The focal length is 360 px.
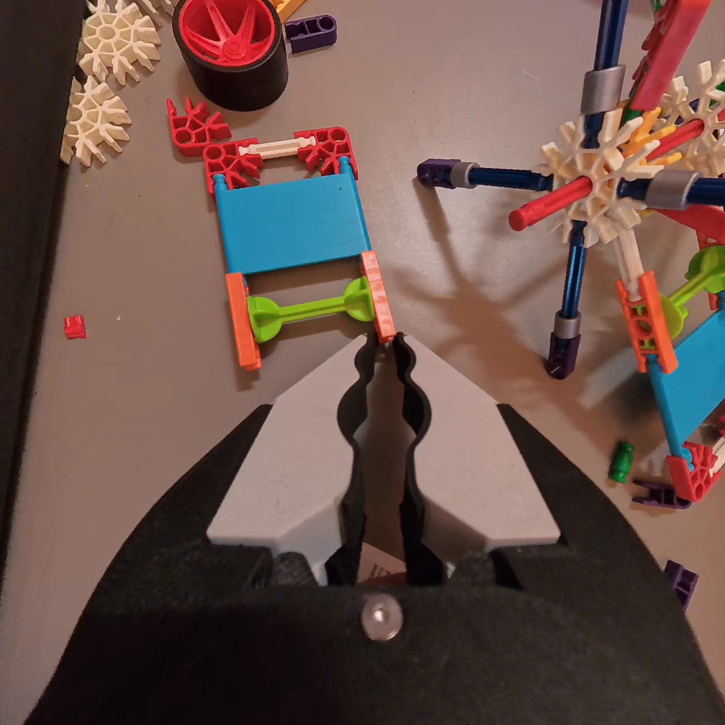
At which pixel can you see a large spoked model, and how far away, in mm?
[604, 175], 103 mm

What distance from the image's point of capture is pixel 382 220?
0.165 m

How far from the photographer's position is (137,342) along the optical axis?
0.152 meters

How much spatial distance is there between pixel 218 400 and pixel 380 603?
4.64 inches

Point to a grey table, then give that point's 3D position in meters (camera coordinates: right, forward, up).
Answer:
(444,83), at (0.041, 0.177, 0.137)

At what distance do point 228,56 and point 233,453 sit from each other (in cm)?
17.5

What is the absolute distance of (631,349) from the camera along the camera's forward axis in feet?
0.527

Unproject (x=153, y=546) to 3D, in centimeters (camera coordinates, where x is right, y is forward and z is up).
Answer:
(-3.6, 6.3, -3.2)

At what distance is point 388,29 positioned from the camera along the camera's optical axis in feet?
0.591

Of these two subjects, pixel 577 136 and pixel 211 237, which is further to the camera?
pixel 211 237

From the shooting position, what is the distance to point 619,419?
155mm

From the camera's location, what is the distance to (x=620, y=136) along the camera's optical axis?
0.306ft

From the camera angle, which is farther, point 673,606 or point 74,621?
point 74,621

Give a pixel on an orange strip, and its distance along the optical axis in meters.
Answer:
(377, 294), 0.147 meters

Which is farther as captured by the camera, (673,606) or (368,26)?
(368,26)

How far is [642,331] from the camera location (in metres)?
0.123

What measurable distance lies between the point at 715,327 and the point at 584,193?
96 mm

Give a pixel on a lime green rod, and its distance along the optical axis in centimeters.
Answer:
[310, 308], 14.6 centimeters

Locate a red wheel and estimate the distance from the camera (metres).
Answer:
(230, 44), 0.163 metres

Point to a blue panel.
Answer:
(289, 221)

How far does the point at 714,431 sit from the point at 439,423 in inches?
6.43

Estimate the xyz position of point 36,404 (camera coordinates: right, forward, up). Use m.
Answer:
(-0.125, 0.146, -0.017)

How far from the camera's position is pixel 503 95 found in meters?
0.178
